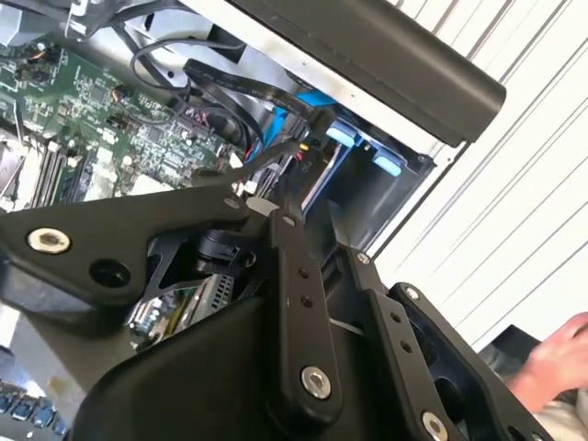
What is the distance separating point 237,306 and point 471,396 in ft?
0.202

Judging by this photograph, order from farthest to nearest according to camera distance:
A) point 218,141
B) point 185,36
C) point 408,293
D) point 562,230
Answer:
point 562,230
point 218,141
point 185,36
point 408,293

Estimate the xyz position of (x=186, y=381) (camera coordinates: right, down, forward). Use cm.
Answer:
(-1.8, 2.8, 6.2)

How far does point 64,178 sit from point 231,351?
351 mm

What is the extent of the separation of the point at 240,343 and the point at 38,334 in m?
0.036

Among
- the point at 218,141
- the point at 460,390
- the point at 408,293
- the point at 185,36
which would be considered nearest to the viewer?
the point at 460,390

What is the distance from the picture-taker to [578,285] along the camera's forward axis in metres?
0.523

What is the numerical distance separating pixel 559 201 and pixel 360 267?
1.183ft

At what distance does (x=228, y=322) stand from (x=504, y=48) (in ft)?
1.153

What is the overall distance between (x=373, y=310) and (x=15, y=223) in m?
0.081

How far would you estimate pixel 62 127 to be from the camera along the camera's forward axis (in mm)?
343

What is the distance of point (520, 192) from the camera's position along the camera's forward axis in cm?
37.0

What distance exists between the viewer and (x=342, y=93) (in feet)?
0.579

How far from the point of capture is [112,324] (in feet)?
0.222

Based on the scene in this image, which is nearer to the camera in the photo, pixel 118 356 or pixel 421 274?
pixel 118 356

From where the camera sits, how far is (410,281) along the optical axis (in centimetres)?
42.8

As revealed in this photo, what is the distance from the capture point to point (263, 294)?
93 mm

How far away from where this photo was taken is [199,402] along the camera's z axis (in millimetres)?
60

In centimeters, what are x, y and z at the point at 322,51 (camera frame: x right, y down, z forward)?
(1.4, -7.8, 16.9)

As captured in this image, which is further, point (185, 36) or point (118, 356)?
point (185, 36)

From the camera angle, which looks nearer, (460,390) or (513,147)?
(460,390)

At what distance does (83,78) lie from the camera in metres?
0.322

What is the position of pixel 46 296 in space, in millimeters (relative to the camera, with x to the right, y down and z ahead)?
(-43, 14, 63)
